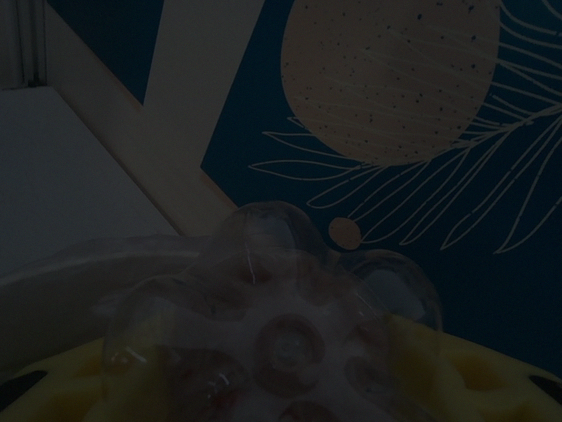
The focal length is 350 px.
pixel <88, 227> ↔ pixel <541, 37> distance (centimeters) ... 50.0
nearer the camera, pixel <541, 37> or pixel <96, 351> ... pixel <96, 351>
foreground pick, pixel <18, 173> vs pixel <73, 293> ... pixel <73, 293>
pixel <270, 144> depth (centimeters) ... 35.6
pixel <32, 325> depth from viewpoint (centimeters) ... 13.1
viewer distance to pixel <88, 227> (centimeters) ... 45.9
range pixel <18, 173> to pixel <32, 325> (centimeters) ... 43.3
